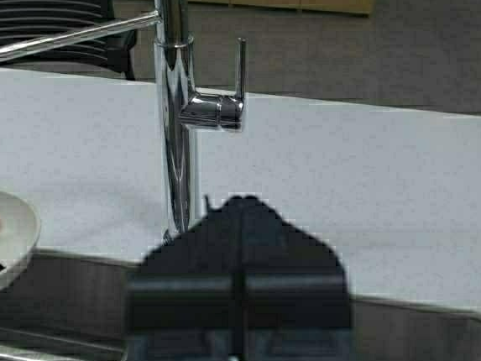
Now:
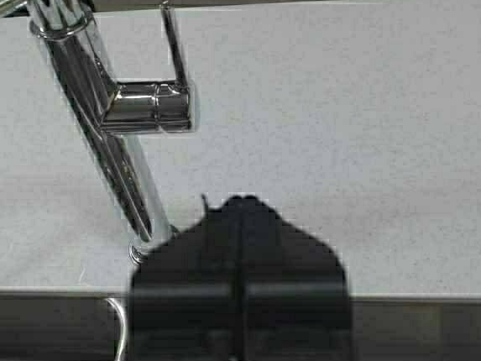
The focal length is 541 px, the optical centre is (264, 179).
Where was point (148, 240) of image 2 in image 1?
[181, 229]
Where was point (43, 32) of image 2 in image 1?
[161, 43]
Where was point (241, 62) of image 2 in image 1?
[268, 132]
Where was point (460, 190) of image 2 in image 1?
[425, 233]
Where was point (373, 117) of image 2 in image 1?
[365, 180]
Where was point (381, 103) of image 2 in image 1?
[373, 172]
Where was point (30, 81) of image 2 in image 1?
[100, 121]
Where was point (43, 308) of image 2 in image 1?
[83, 274]
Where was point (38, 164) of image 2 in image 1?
[98, 175]
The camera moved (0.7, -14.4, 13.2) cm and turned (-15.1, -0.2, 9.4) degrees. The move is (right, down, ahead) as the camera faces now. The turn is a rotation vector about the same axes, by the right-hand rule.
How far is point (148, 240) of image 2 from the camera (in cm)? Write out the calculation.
In image 1: (181, 229)
Lens distortion: small
With the camera's turn undone = (181, 229) rotated by (15.1, 0.2, -9.4) degrees = (180, 99)
Parallax in y = 99 - 240 = -141 px
Pixels from centre = 99 - 179 = -80 px
Depth = (focal length * move down - pixels from centre * move ahead) / parallax = (541 * (-14.4) - (-80) * 13.2) / (-141) = (-7790.4 - (-1056)) / (-141) = -6734.4 / (-141) = 47.8 cm
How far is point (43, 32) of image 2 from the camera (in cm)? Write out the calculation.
In image 1: (161, 43)
Lens distortion: small
With the camera's turn undone = (161, 43) rotated by (15.1, 0.2, -9.4) degrees = (117, -101)
Parallax in y = -101 - 32 = -133 px
Pixels from centre = -101 - 179 = -280 px
Depth = (focal length * move down - pixels from centre * move ahead) / parallax = (541 * (-14.4) - (-280) * 13.2) / (-133) = (-7790.4 - (-3696)) / (-133) = -4094.4 / (-133) = 30.8 cm
